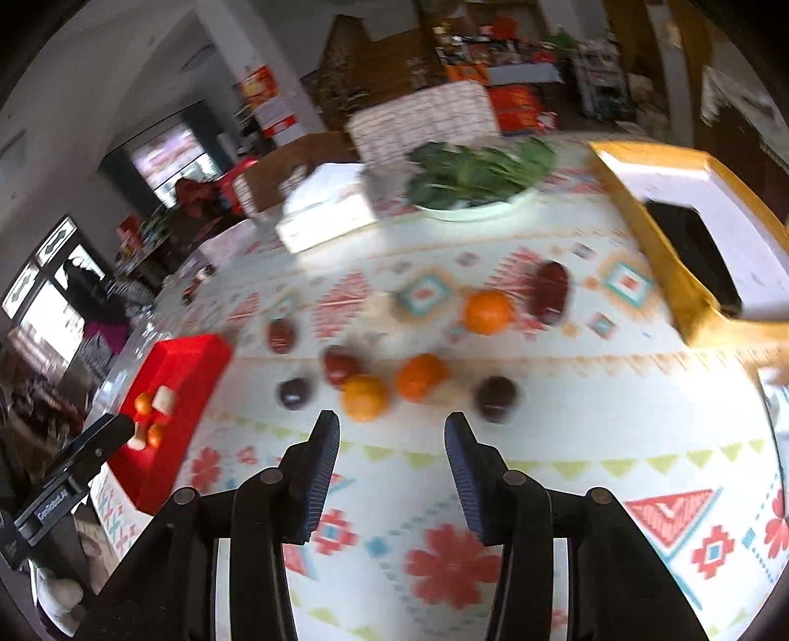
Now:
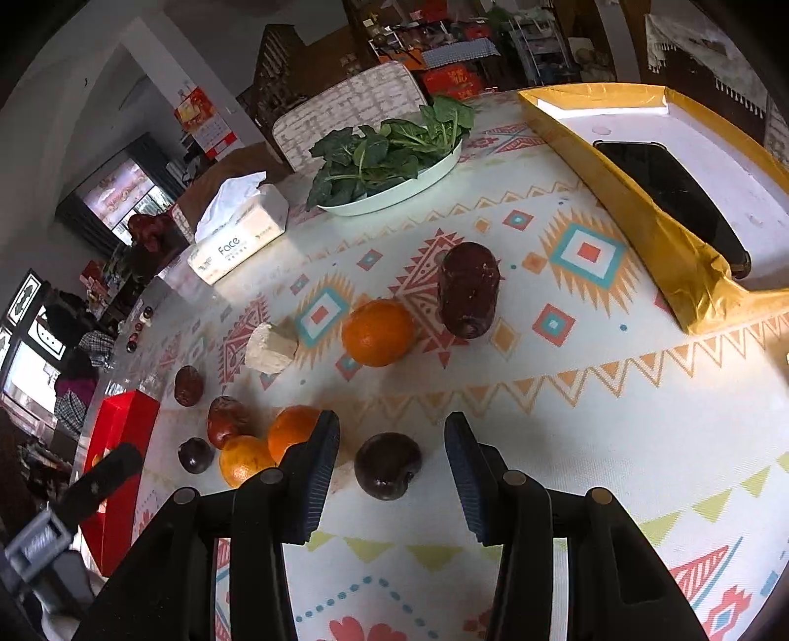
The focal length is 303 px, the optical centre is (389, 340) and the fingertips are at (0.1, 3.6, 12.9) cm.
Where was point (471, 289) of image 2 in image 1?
[555, 294]
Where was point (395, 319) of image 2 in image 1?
[503, 305]
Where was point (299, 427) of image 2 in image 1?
[432, 369]
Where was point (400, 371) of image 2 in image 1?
[499, 341]
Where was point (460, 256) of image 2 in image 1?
[549, 269]
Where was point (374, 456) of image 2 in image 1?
[490, 389]
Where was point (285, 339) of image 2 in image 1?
[395, 308]
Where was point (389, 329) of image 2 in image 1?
[502, 311]
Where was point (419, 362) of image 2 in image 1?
[513, 337]
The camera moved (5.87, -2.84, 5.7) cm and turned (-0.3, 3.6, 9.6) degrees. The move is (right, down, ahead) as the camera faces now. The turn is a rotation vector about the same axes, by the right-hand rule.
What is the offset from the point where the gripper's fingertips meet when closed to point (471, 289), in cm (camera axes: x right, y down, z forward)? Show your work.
Same point in image 1: (555, 294)
Lens distortion: too large to triangulate
Estimated depth ≈ 13.7 cm
Right of the camera = (x - centre x) · depth / focal length = (471 - 389) · 13.7 / 303 = 3.7 cm
Down from the camera = (y - centre y) · depth / focal length = (289 - 340) · 13.7 / 303 = -2.3 cm
Offset = (right, down, depth) - fingertips = (3.7, -2.3, 13.7) - (0.1, 3.6, 12.9) = (3.6, -5.9, 0.8) cm
If I closed now, would that point be between the fingertips? no
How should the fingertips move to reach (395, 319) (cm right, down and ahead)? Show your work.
Same point in image 1: (503, 305)
Lens distortion: too large to triangulate
Estimated depth ≈ 14.4 cm
Right of the camera = (x - centre x) · depth / focal length = (395 - 389) · 14.4 / 303 = 0.3 cm
Down from the camera = (y - centre y) · depth / focal length = (319 - 340) · 14.4 / 303 = -1.0 cm
Offset = (right, down, depth) - fingertips = (0.3, -1.0, 14.4) - (0.1, 3.6, 12.9) = (0.2, -4.6, 1.5) cm
If I closed now, would that point be between the fingertips? no
